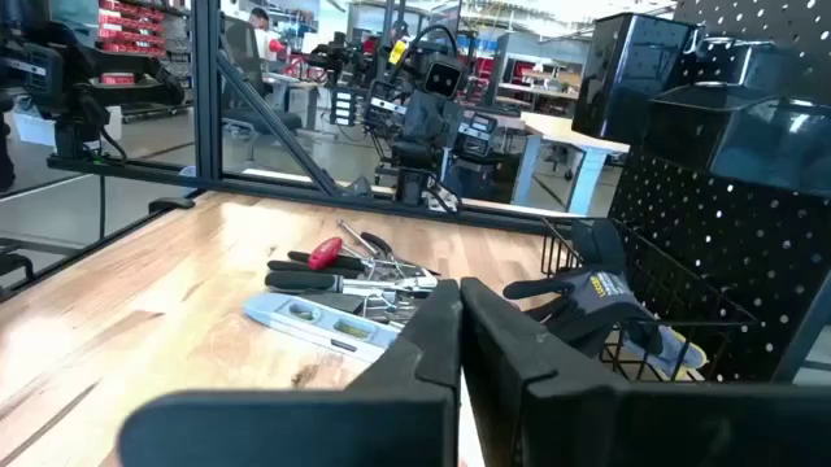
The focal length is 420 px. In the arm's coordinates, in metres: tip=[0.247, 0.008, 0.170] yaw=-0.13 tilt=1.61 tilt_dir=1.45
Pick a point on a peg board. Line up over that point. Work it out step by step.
Peg board: pixel (788, 21)
Where the gripper would land: below the picture
Offset right in the picture ≈ 0.277 m
Offset up in the picture ≈ 0.284 m
Picture right, in the arm's axes = (cos(yaw), sin(yaw)) = (cos(-0.13), sin(-0.13)) = (0.992, -0.130)
Picture up, in the arm's axes = (-sin(yaw), cos(yaw)) = (0.130, 0.992)
Move = offset right * picture right + offset up * picture up = 0.277 * (0.992, -0.130) + 0.284 * (0.130, 0.992) = (0.312, 0.246) m
Target = tip + move = (0.247, 0.008) + (0.312, 0.246) = (0.559, 0.254) m
Distance to move = sqrt(0.312^2 + 0.246^2) = 0.397 m
Already lined up (within 0.02 m)? 0.397 >= 0.02, so no
